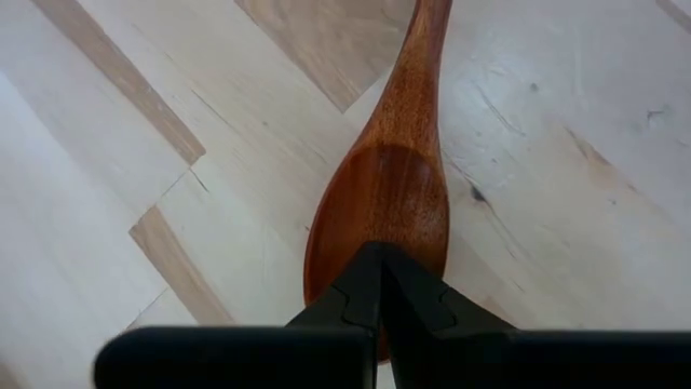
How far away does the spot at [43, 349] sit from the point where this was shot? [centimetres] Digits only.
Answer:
12.9
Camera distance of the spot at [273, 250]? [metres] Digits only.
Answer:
0.113
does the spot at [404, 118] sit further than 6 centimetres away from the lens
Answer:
yes
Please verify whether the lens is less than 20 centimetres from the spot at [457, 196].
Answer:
yes
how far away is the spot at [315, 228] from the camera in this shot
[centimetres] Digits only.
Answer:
10.7
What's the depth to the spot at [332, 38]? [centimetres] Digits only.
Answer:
11.1
